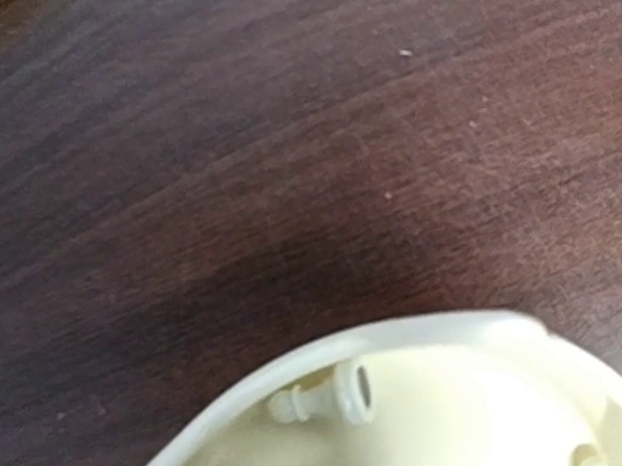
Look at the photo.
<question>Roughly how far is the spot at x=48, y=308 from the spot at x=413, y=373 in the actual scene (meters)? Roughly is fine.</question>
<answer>0.11</answer>
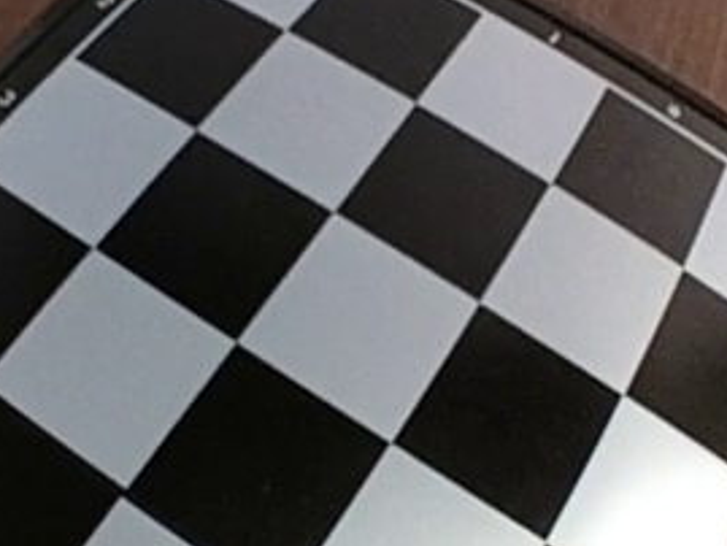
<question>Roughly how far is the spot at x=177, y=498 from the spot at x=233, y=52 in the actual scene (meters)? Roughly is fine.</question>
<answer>0.09</answer>
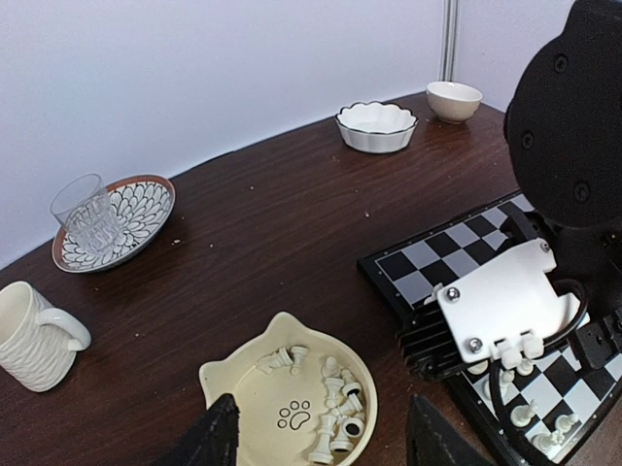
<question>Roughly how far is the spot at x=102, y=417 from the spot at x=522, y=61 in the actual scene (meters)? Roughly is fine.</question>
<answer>0.98</answer>
